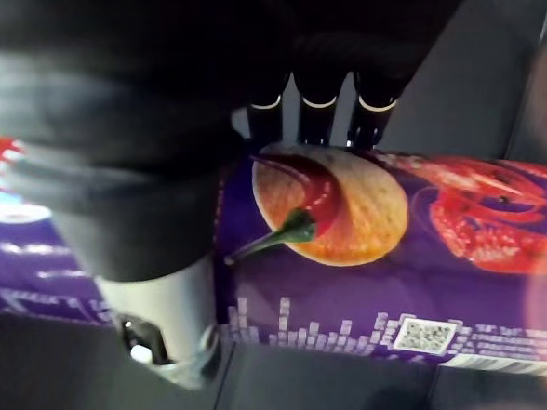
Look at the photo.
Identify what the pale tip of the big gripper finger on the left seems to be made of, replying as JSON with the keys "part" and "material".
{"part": "pale fingertip", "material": "plastic or metal"}
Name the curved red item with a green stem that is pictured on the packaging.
A red chili pepper
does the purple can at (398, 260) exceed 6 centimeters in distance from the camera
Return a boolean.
true
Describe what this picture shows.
A dark robotic gripper is reaching around a purple chip canister lying on a dark gray surface, with pictures of a chip, a chili pepper and a red crustacean on its side.
